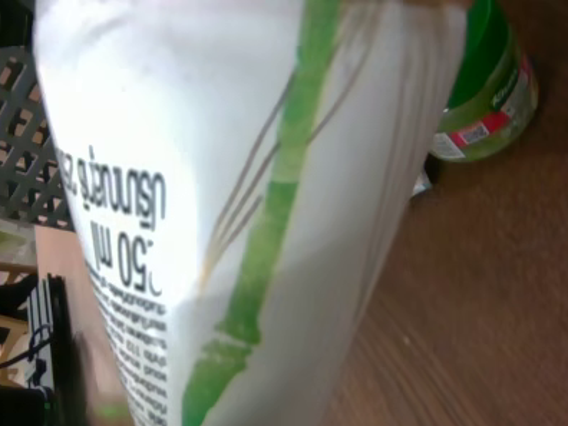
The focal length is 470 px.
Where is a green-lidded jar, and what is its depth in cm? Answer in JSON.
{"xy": [492, 106], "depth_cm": 23.0}
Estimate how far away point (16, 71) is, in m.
0.363
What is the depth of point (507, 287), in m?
0.244
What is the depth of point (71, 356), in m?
0.562
